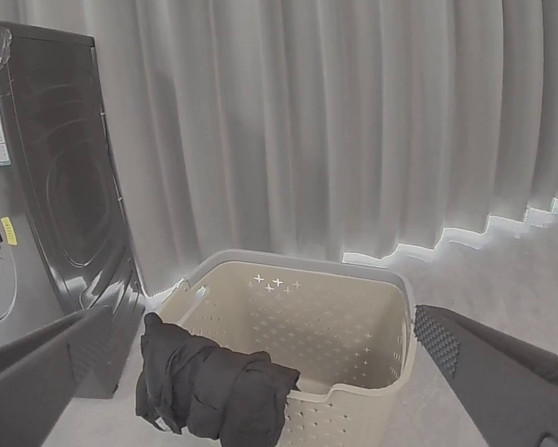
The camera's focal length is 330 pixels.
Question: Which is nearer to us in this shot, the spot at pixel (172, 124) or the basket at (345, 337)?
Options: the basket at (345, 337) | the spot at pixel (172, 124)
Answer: the basket at (345, 337)

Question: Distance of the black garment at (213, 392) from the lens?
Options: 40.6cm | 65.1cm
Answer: 40.6cm

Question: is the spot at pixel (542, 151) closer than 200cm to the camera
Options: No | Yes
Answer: Yes

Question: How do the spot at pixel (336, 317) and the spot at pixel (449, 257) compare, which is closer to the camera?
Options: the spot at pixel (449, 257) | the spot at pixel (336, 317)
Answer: the spot at pixel (336, 317)

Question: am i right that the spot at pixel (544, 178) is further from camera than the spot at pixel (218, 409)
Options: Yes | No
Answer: Yes

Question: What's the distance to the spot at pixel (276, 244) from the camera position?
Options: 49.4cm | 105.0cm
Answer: 105.0cm

